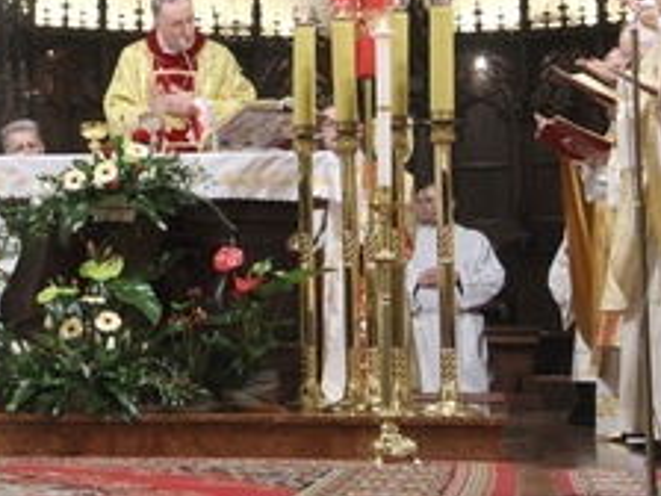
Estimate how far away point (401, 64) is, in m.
8.81
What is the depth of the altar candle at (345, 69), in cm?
882.0
